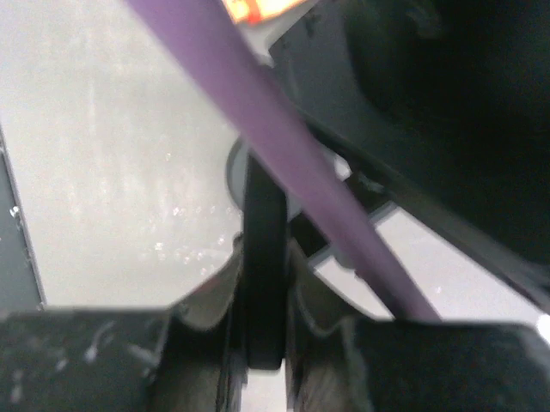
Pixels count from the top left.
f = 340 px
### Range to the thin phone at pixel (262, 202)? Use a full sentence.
From where the picture was taken, the thin phone at pixel (262, 202) is about 0.106 m away.

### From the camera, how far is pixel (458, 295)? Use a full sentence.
The estimated depth of pixel (458, 295) from the camera is 0.478 m.

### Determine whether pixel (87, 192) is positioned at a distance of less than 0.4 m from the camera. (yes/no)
yes

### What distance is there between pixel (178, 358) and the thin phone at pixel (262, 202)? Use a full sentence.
Pixel (178, 358) and the thin phone at pixel (262, 202) are 0.068 m apart.

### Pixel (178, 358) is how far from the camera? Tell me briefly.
Pixel (178, 358) appears at a camera distance of 0.042 m.

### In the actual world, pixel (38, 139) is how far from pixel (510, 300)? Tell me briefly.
Straight-line distance, pixel (38, 139) to pixel (510, 300): 0.639 m.

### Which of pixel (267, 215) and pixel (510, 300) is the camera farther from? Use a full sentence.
Given pixel (267, 215) and pixel (510, 300), the farther one from the lens is pixel (510, 300).

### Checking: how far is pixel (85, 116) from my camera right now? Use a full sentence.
Seen from the camera, pixel (85, 116) lies at a depth of 0.284 m.

